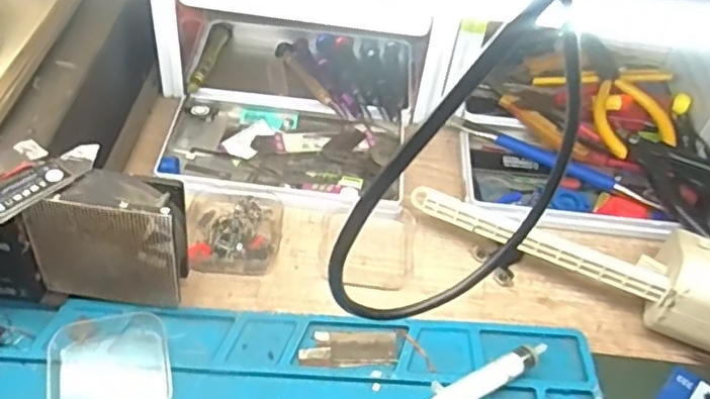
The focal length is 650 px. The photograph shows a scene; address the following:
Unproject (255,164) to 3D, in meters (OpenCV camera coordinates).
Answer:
(-0.075, -0.026, 0.479)

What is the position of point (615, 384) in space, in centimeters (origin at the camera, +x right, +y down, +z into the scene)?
(15.2, 10.9, 39.1)

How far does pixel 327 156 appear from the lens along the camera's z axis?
48.8cm

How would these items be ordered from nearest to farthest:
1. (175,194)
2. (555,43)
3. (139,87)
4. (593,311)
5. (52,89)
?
(175,194)
(52,89)
(593,311)
(139,87)
(555,43)

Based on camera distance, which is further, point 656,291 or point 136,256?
point 656,291

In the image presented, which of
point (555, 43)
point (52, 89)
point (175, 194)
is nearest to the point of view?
point (175, 194)

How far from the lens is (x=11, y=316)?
1.192 feet

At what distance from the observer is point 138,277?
0.363 metres

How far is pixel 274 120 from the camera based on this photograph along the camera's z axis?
0.505 metres

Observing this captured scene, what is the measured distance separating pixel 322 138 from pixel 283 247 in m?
0.108

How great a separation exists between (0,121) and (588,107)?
0.421 m

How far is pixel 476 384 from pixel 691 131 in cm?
30.3

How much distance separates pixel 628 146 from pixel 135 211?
35.9 cm

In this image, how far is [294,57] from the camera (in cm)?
56.3

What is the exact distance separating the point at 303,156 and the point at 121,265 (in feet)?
0.575

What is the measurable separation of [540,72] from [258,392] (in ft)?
1.152

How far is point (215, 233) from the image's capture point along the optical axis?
41.7 centimetres

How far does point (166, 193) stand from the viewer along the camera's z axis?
342 mm

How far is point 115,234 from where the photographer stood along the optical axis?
1.096ft

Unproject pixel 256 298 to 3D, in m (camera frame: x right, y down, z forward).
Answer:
(-0.062, 0.062, 0.403)

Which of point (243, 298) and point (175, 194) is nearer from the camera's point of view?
point (175, 194)

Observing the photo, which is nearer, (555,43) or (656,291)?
(656,291)

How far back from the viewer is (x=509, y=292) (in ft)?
1.404
